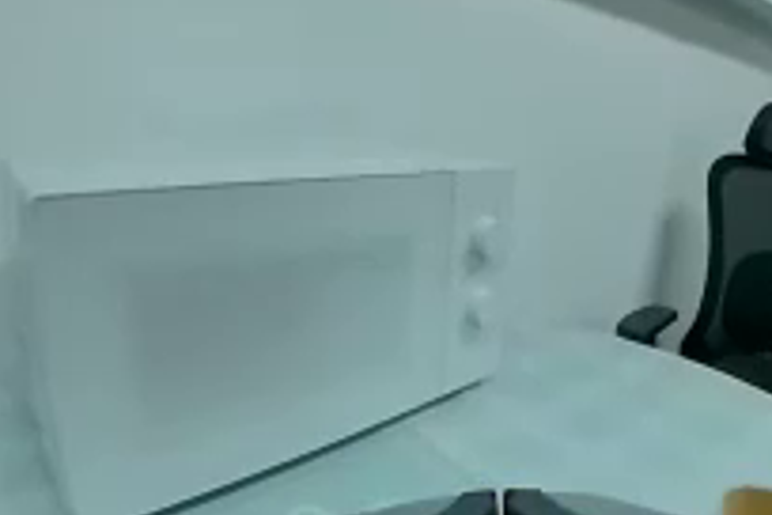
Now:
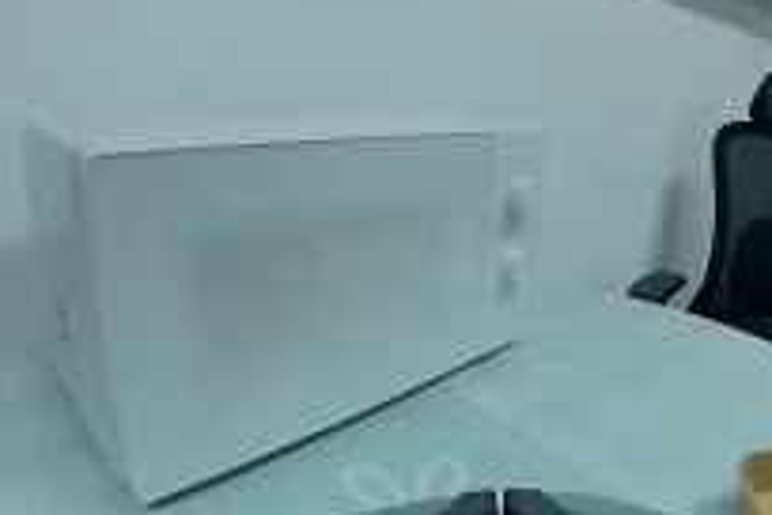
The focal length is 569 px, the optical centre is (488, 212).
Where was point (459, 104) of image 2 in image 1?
[445, 137]
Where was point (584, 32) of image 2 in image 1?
[575, 65]
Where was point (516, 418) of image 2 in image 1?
[478, 459]
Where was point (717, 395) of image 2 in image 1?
[690, 439]
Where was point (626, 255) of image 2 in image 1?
[617, 289]
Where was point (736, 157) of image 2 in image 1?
[730, 190]
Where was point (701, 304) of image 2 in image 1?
[694, 339]
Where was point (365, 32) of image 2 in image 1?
[348, 65]
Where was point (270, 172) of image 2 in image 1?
[218, 213]
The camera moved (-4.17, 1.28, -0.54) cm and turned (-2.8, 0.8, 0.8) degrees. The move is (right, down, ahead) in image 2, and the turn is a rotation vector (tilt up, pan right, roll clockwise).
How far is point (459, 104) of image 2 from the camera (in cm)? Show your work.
In image 1: (445, 137)
Lens distortion: small
Without the rotation = (445, 137) rotated by (2.8, -0.8, -0.8) degrees = (435, 109)
Shift in x = 435 - 459 = -24 px
Pixels from centre = 435 - 488 = -53 px
Depth = (focal length * move right - pixels from centre * move ahead) / shift = (569 * (-4.17) - (-53) * (-0.54)) / (-24) = (-2372.73 - 28.62) / (-24) = -2401.35 / (-24) = 100.1 cm
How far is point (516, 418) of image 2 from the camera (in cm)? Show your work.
In image 1: (478, 459)
Lens distortion: too large to triangulate
Depth: about 51.9 cm
